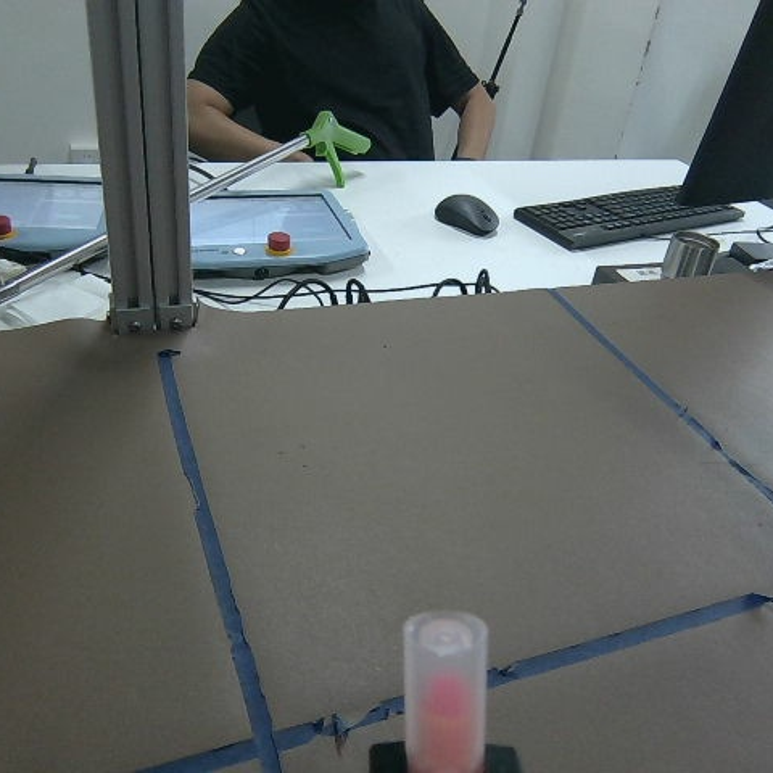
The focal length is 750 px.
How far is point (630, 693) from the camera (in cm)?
39.9
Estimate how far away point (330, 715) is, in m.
0.368
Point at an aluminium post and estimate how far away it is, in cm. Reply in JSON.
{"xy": [144, 161], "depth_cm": 53.9}
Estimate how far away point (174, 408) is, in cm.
55.0
